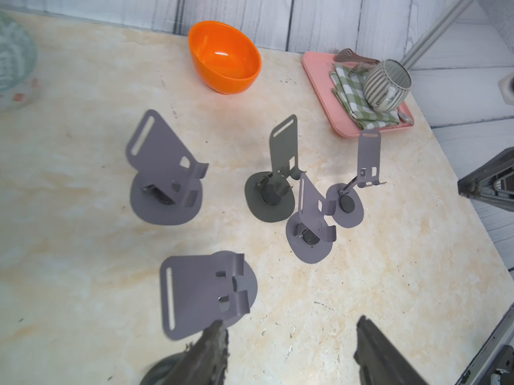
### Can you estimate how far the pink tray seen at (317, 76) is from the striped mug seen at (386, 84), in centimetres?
~15.0 cm

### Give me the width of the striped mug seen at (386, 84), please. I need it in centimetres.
Close to 9.5 cm.

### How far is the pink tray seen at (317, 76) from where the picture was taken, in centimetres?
49.5 cm.

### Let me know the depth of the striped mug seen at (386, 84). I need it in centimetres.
About 46.5 cm from the camera.

